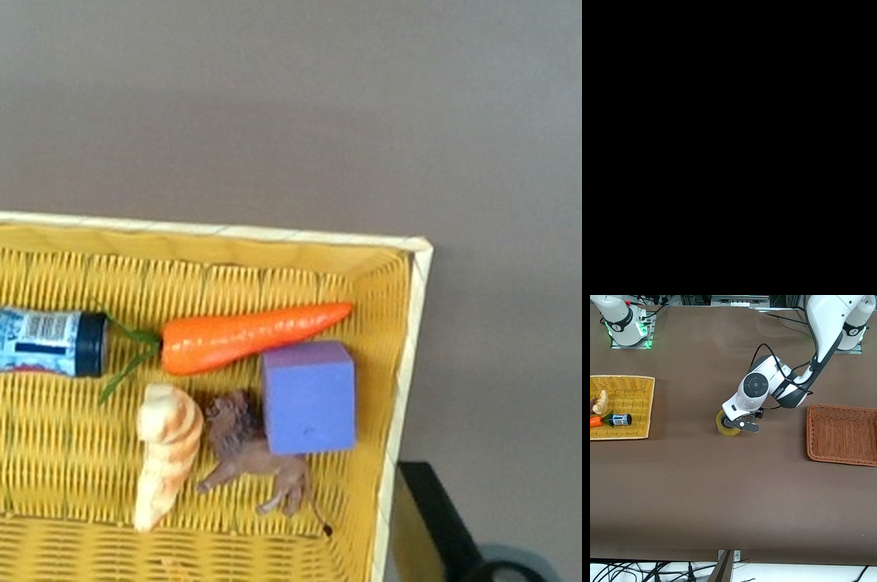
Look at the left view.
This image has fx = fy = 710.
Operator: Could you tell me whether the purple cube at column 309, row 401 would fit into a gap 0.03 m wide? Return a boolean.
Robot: False
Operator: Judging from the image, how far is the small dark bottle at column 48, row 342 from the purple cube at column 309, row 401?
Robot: Approximately 0.184 m.
